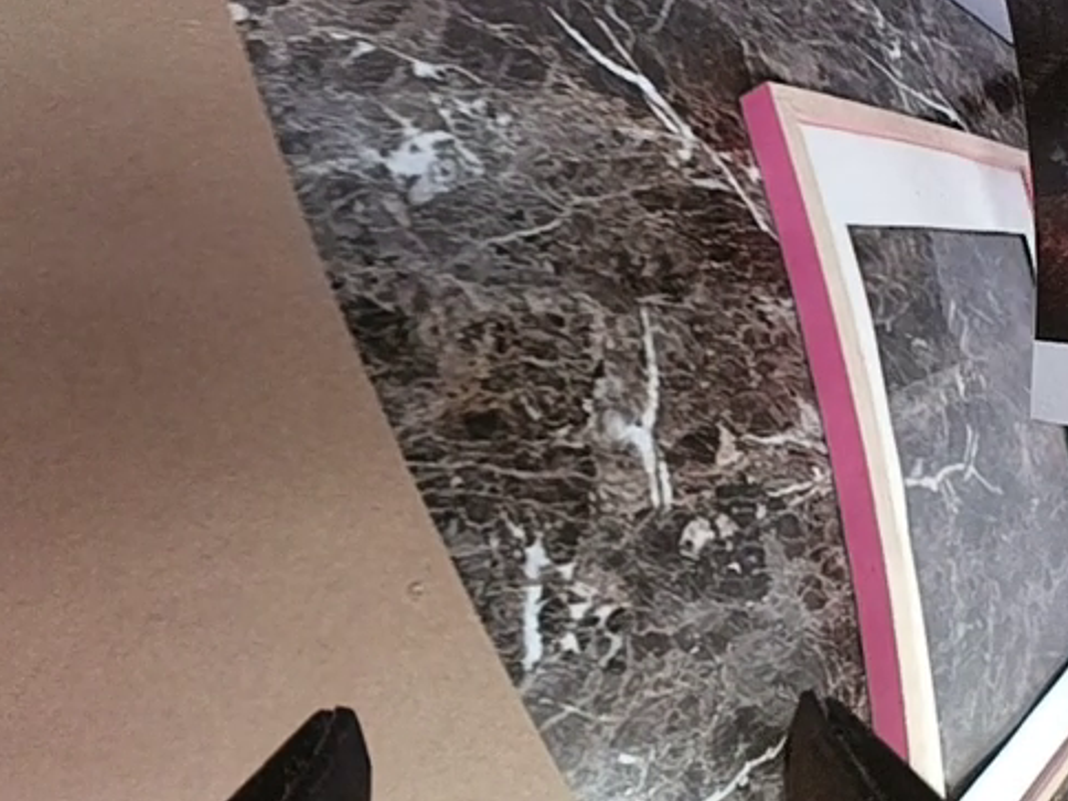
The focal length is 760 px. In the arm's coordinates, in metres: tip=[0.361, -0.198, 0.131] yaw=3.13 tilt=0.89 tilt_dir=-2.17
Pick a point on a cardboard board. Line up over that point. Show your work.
Cardboard board: pixel (155, 541)
Going straight down, the gripper lands at: (337, 653)
Error right in the image ~ -0.048 m
Error up in the image ~ 0.026 m
Image right, in the arm's axes = (cos(yaw), sin(yaw)) = (cos(3.13), sin(3.13)) = (-1.000, 0.012)
Image up, in the arm's axes = (-sin(yaw), cos(yaw)) = (-0.012, -1.000)
Move = error right * image right + error up * image up = -0.048 * (-1.000, 0.012) + 0.026 * (-0.012, -1.000) = (0.048, -0.027) m
Target = tip + move = (0.361, -0.198) + (0.048, -0.027) = (0.409, -0.225) m
Length of the move = sqrt(0.048**2 + (-0.027)**2) = 0.055 m
Lined up already (within 0.02 m)? 0.055 >= 0.02, so no
